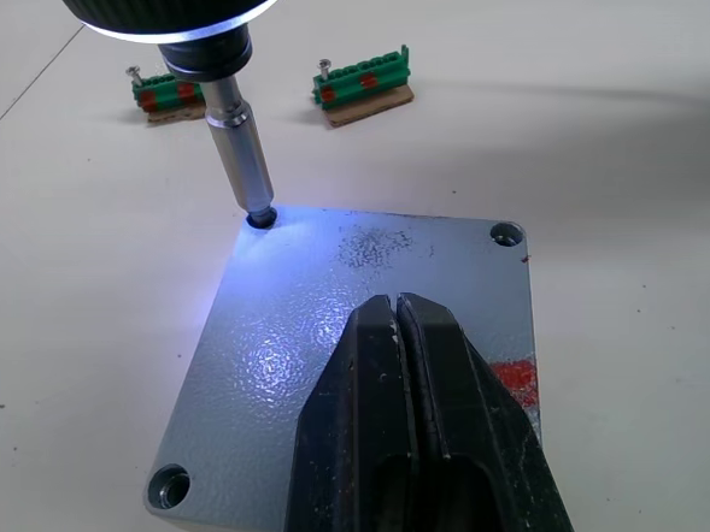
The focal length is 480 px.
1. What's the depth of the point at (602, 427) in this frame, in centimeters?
approx. 14.6 cm
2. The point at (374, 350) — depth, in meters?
approx. 0.078 m
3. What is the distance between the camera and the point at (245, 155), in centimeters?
approx. 11.5 cm
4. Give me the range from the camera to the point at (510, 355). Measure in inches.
approx. 3.9 in
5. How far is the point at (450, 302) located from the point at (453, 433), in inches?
approx. 1.9 in
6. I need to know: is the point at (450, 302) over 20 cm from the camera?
no
